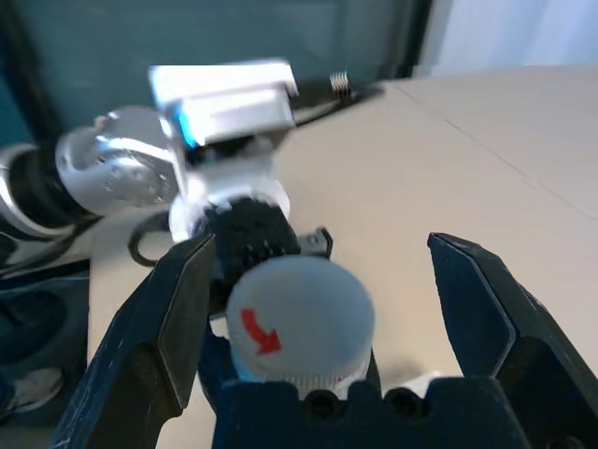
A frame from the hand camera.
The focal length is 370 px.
the capped bottle seen at <299, 318>–point <388, 364> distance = 23.3 centimeters
measured depth of point <521, 412> = 7.8 centimeters
lens-to-point <210, 78> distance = 13.4 centimeters
3D distance between point <210, 78> and point <521, 412> = 13.4 centimeters
